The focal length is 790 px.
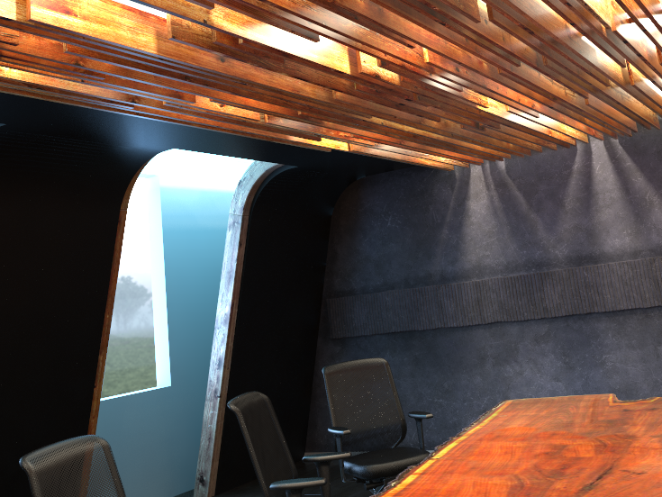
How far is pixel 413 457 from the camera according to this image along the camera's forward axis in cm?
590

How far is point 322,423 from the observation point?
958 centimetres

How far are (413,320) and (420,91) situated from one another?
14.1 ft

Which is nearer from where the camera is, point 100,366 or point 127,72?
point 127,72

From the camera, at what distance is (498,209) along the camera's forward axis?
8.39 meters

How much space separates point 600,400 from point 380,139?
98.3 inches

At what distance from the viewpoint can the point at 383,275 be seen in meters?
9.15

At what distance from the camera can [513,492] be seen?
3542mm

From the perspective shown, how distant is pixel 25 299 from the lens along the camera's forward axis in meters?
6.11

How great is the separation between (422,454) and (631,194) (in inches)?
135

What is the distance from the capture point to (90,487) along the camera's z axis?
372 centimetres

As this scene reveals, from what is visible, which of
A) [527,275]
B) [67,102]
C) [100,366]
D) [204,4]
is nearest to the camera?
[204,4]

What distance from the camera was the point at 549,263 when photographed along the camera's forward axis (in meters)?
8.12

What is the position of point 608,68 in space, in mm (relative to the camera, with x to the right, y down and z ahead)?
(1860, -1183, 5124)

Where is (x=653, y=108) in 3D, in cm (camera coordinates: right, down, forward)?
(268, -114, 640)

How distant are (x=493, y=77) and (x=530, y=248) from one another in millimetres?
3721

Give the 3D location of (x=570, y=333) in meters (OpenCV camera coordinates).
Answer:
(2.36, 0.82, 8.03)

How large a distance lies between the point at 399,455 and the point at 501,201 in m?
3.31

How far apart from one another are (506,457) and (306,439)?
5.70 meters

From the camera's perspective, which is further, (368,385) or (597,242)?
(597,242)

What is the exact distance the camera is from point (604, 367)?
7857 millimetres

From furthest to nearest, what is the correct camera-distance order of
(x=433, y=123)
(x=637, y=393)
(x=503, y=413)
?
(x=637, y=393) → (x=433, y=123) → (x=503, y=413)

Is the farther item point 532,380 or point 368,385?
point 532,380
